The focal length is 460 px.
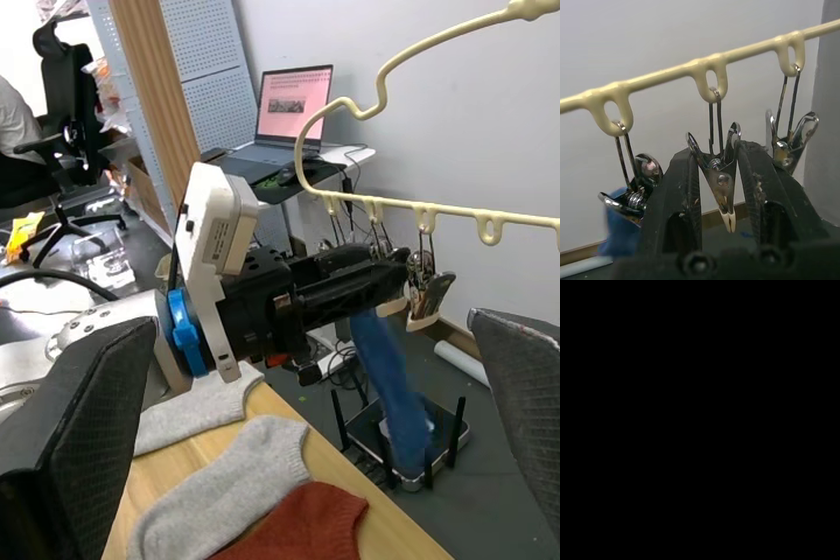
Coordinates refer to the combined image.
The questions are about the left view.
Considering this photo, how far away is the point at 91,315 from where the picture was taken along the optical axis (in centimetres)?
21.1

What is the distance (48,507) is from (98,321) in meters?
0.15

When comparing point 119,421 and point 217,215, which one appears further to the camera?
point 217,215

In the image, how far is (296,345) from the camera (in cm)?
22.5

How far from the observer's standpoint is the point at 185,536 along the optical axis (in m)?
0.35

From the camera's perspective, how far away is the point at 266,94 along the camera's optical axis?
57.91 inches

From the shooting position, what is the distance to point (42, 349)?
22.8 cm

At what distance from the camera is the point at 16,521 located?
0.193 feet

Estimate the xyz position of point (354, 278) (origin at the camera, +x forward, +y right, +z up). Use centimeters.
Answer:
(23.1, 3.7, 0.1)

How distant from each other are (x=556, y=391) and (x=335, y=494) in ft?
1.06

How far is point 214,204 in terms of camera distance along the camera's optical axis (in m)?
0.19

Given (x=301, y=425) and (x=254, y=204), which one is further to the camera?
(x=301, y=425)

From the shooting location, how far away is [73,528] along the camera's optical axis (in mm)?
66

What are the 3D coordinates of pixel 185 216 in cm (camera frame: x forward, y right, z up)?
(20.8, -4.3, 2.9)

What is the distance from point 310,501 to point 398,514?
0.07 meters

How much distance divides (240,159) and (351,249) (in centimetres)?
121.3

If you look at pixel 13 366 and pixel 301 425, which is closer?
pixel 13 366
